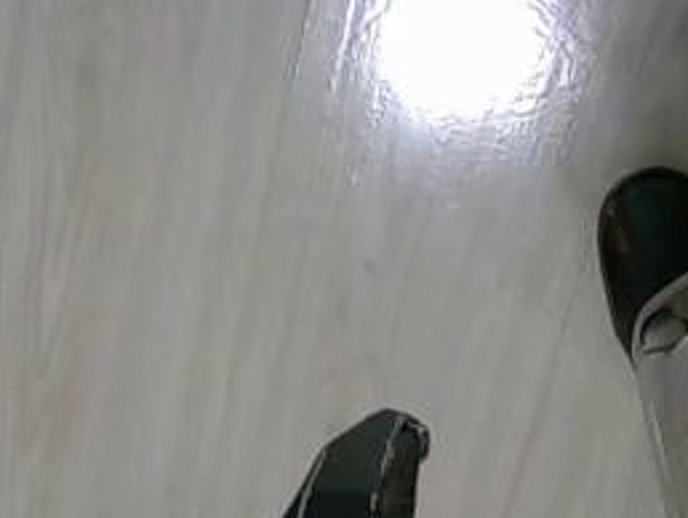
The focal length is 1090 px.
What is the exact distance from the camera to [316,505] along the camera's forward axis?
88mm

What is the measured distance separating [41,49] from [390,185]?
0.735ft

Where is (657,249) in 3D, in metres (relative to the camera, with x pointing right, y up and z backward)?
(0.171, 0.005, -0.585)

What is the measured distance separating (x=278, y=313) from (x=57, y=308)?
5.60 inches

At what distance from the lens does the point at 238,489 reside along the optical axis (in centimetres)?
74.0

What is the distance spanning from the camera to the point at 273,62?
2.211 ft

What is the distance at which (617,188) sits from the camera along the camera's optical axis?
618 mm

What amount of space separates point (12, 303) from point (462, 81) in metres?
0.320

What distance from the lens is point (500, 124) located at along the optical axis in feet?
2.144

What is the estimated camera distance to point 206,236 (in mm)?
702

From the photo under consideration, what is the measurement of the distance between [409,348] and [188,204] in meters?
0.163

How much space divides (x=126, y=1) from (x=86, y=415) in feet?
0.868

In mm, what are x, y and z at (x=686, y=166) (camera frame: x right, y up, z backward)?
(202, 55, -632)

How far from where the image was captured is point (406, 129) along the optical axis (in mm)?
665

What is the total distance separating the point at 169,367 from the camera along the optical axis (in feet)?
2.387

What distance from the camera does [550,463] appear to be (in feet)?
2.261

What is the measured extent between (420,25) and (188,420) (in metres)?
0.295

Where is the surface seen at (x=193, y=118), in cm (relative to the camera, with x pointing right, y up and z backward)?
(-8.8, 8.3, -68.9)
